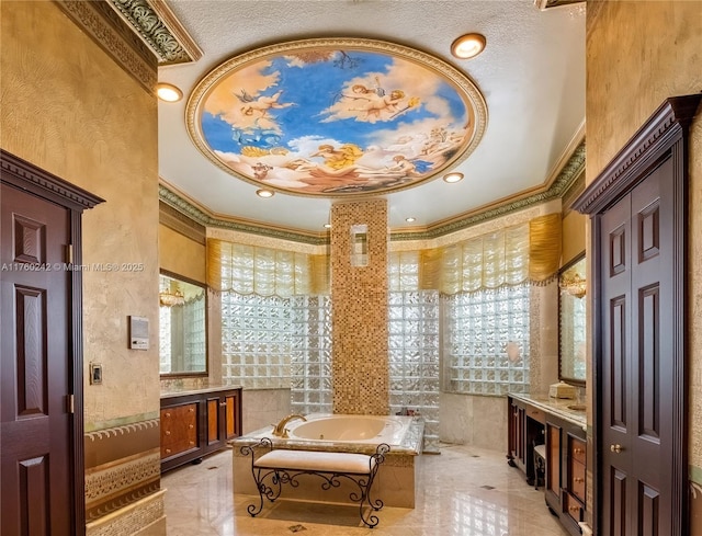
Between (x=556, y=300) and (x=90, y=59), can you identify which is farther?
(x=556, y=300)

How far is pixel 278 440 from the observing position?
4.02 meters

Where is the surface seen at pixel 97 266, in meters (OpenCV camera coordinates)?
(-1.17, -0.01, 2.13)

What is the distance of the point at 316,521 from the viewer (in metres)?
3.40

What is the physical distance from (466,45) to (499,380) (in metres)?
4.14

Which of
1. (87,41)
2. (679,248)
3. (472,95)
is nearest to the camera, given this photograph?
(679,248)

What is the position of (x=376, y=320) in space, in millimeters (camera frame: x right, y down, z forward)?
(293, 599, 5270)

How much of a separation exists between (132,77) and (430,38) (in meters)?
1.60

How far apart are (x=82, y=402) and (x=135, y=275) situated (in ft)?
2.20

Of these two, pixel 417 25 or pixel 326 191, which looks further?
pixel 326 191

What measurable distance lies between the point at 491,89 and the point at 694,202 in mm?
1900

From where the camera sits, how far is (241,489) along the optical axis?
156 inches

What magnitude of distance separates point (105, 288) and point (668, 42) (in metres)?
2.44

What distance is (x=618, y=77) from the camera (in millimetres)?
1968

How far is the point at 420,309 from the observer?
5.88 metres

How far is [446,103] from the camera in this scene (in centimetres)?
321

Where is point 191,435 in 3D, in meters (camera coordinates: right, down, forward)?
(-1.67, 1.76, 4.84)

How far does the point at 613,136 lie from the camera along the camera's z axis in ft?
6.69

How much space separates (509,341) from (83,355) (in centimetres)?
465

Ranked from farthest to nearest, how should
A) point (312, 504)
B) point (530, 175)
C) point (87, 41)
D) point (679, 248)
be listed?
point (530, 175) > point (312, 504) > point (87, 41) > point (679, 248)

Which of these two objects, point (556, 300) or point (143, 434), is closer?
point (143, 434)

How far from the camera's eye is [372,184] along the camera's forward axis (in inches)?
195

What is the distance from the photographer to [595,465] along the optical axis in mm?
2160
